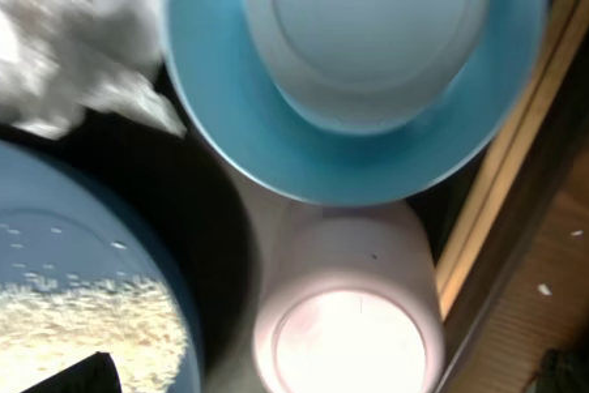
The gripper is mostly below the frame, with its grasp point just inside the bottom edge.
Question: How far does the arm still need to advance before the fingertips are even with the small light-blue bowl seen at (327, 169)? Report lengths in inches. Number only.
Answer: 3.4

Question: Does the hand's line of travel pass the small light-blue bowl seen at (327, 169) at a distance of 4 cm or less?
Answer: Yes

